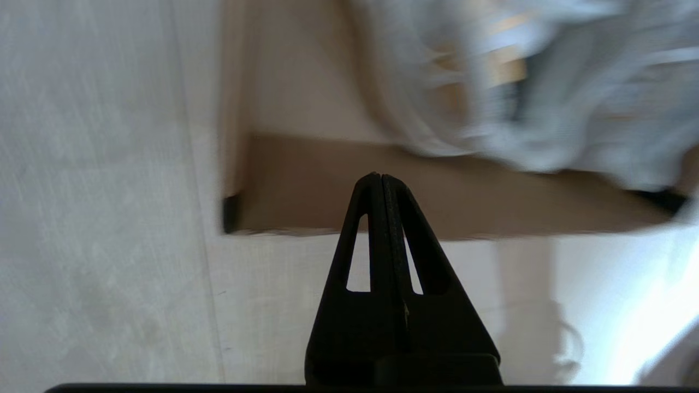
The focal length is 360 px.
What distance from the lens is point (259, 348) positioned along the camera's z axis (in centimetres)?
40.3

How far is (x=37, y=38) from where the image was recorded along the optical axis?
0.693 feet

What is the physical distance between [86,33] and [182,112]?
0.230 ft

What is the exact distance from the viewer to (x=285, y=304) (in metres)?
0.39

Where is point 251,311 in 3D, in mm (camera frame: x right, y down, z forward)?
(-103, 116, 373)

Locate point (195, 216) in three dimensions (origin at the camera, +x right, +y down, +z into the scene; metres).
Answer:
(-0.131, 0.013, 0.302)

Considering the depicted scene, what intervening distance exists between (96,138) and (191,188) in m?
0.07

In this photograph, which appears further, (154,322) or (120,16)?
(154,322)

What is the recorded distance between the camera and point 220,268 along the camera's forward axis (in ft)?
1.10

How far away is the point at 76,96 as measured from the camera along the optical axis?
9.10 inches

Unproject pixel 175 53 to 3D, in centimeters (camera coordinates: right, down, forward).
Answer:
(-11.9, -10.2, 24.3)

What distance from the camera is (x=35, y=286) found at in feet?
0.90

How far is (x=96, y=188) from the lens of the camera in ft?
0.85

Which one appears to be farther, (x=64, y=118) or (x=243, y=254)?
(x=243, y=254)

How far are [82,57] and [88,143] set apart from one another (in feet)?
0.19

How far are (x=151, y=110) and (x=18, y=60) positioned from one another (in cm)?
7.2

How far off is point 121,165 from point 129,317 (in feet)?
0.48

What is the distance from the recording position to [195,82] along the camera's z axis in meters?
0.26

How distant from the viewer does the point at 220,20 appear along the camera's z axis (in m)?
0.24

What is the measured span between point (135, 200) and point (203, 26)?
0.14 meters
